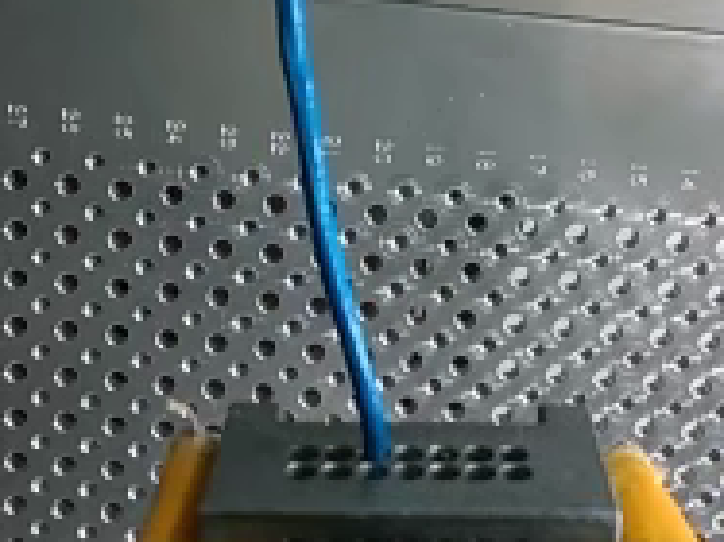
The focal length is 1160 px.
Give me the depth of the spot at 598,361.
(A) 1733 millimeters (B) 905 millimeters (C) 473 millimeters (D) 3318 millimeters
Answer: C
What is the direct line distance between the spot at 369,172 and the spot at 718,79?
(A) 88 millimeters (B) 212 millimeters (C) 137 millimeters
Answer: C
Need depth of the spot at 222,156 from the camera.
(A) 452 millimeters (B) 304 millimeters
Answer: A
The spot at 331,156 is how far from the camera?
(A) 1041 millimeters (B) 451 millimeters (C) 685 millimeters
Answer: B
What's the range from the camera to the spot at 79,404?
(A) 313 millimeters (B) 482 millimeters
Answer: B
What's the distance between the spot at 722,323 and the spot at 222,156?
(A) 210 millimeters (B) 100 millimeters
Answer: A
